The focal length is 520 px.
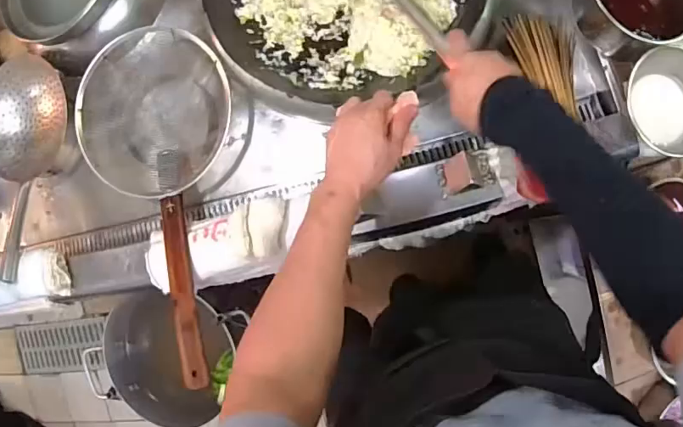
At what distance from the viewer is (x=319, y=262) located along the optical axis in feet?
1.74

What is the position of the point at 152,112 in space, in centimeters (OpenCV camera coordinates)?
(-35.2, -17.8, 91.1)

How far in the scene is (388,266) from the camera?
1668 millimetres

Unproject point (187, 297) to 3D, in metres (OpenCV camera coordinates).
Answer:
(-0.228, 0.130, 0.753)

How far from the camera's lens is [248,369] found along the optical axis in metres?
0.45

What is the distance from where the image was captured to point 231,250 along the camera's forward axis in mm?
780

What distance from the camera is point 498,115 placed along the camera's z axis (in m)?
0.48

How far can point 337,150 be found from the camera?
62.3cm

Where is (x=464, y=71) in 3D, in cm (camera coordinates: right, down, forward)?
(13.0, -14.8, 52.7)

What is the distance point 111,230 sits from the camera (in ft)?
2.97

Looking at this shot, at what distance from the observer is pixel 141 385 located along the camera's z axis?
1.05 m

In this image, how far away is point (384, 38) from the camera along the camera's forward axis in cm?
73.2
